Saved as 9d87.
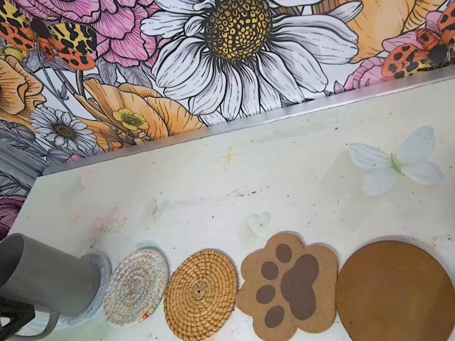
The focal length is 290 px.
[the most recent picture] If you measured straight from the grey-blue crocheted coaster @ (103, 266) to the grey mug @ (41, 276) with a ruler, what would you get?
9.5 centimetres
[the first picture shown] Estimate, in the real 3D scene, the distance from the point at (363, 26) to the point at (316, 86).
10.7 centimetres
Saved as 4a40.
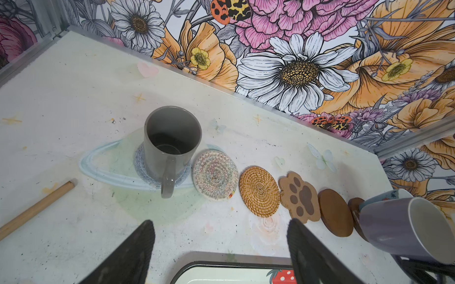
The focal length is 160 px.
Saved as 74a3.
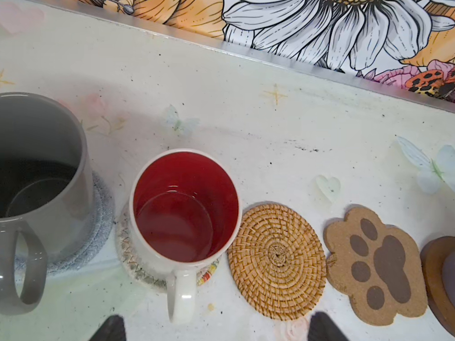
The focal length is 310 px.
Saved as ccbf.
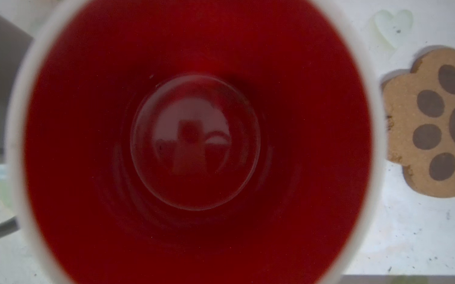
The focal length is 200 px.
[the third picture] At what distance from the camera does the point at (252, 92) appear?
41.3 centimetres
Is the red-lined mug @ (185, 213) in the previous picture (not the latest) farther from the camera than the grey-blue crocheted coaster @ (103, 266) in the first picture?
no
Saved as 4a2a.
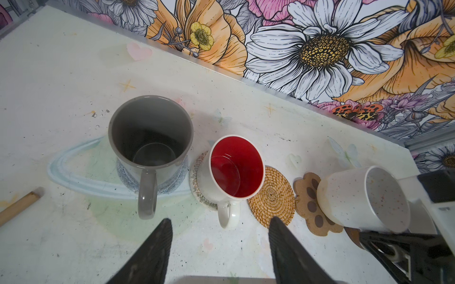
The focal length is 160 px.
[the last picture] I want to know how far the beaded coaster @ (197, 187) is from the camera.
26.5 centimetres
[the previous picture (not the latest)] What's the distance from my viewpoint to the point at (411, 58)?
20.0 centimetres
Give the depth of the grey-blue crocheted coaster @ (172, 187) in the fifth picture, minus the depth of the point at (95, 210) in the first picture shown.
-32.2 centimetres
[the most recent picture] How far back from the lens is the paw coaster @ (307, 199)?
33.1 centimetres
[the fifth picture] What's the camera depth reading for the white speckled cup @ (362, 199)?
23.7 centimetres
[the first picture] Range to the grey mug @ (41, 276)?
39.1 centimetres
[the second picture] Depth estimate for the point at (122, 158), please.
30.0 centimetres
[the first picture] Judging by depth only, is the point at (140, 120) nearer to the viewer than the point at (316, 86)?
no
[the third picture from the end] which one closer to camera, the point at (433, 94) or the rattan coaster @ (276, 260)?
the rattan coaster @ (276, 260)
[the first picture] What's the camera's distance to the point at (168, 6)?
41.9 centimetres
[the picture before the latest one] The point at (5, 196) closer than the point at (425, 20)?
yes
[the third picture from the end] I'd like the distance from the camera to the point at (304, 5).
41.5 centimetres
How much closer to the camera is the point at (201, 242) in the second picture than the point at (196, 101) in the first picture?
24.5 centimetres
